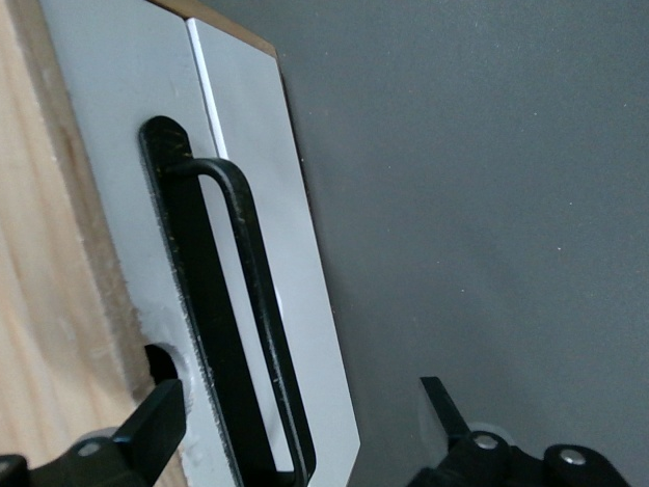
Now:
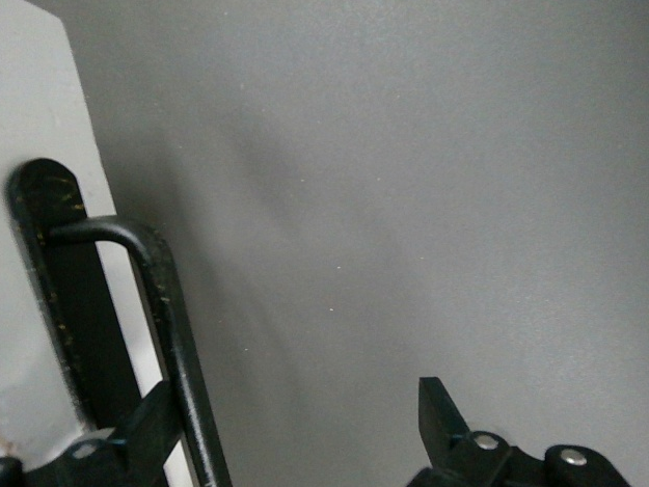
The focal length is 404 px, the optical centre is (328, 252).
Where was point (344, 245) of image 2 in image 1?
[579, 182]
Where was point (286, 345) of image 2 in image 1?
[506, 289]
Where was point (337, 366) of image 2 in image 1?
[563, 312]
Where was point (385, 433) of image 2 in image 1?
[615, 390]
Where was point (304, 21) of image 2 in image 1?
out of view
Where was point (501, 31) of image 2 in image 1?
out of view
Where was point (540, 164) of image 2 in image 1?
out of view
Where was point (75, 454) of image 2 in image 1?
on the gripper
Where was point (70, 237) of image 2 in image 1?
moved
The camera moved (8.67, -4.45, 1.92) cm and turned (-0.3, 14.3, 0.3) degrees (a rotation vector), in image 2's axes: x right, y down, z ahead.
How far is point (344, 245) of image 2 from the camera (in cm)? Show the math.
In image 1: (579, 182)
Lens distortion: small
Without the rotation = (579, 182) rotated by (0.3, -14.3, -0.3) degrees = (456, 187)
Shift in x = 456 − 344 = 112 px
Pixels from centre = 456 − 328 = 128 px
Depth = (focal length × move right − pixels from centre × move ahead) / shift = (404 × 8.67 − 128 × 1.92) / 112 = (3502.68 − 245.76) / 112 = 3256.92 / 112 = 29.1 cm
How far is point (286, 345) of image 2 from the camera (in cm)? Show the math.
In image 1: (506, 289)
Lens distortion: small
Without the rotation = (506, 289) rotated by (0.3, -14.3, -0.3) degrees = (396, 284)
Shift in x = 396 − 286 = 110 px
Pixels from centre = 396 − 328 = 68 px
Depth = (focal length × move right − pixels from centre × move ahead) / shift = (404 × 8.67 − 68 × 1.92) / 110 = (3502.68 − 130.56) / 110 = 3372.12 / 110 = 30.7 cm
